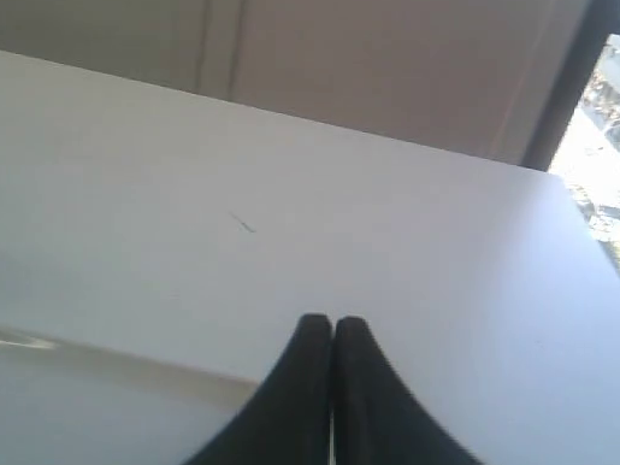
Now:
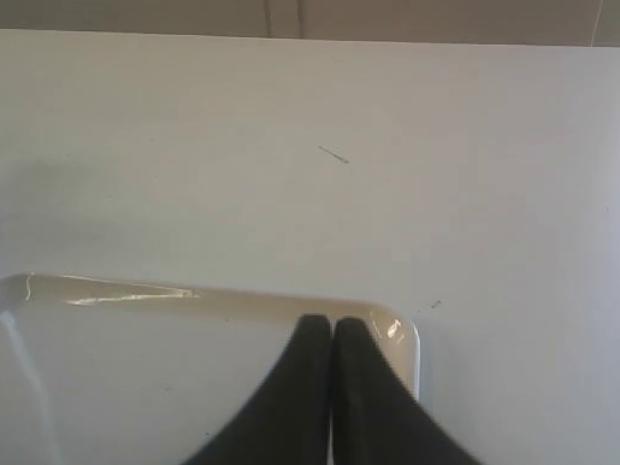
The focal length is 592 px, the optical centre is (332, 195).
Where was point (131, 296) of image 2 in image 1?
[6, 345]
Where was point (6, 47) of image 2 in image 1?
out of view
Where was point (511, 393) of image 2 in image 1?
out of view
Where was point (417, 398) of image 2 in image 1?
on the gripper
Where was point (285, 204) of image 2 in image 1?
[189, 265]
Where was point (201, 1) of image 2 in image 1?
[134, 46]
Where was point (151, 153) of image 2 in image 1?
[54, 192]
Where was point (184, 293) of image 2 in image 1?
[66, 348]
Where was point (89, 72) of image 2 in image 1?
[1, 96]
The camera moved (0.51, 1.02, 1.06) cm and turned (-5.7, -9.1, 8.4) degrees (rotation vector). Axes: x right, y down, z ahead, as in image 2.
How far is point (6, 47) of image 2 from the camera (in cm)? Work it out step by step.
Match in image 1: out of view, so can't triangulate
Depth by eye ~ 72.3 cm
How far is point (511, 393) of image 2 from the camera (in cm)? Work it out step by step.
Match in image 1: out of view, so can't triangulate
Depth by eye ~ 29.3 cm
